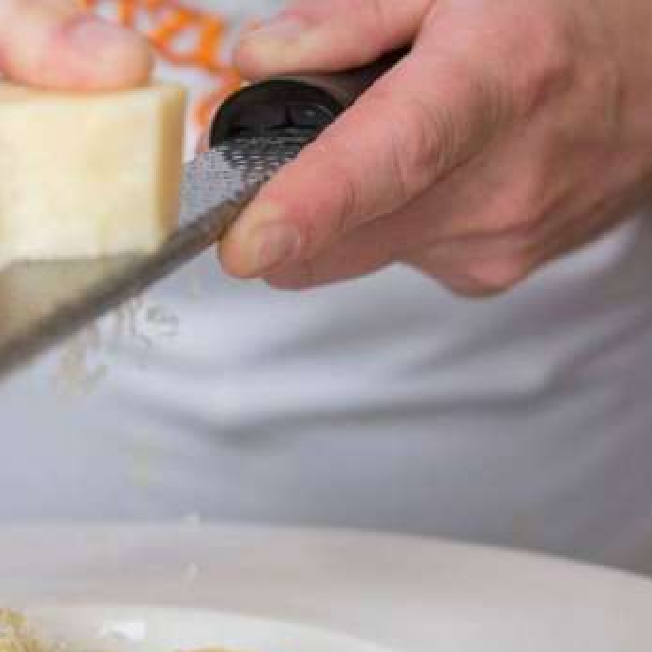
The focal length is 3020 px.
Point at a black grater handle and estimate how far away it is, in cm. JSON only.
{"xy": [295, 103], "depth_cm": 69.1}
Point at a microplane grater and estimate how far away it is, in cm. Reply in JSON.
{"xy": [19, 305], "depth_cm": 58.5}
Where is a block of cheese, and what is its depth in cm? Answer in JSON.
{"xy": [27, 194], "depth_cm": 60.2}
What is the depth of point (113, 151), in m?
0.600
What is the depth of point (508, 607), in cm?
70.6
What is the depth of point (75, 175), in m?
0.600
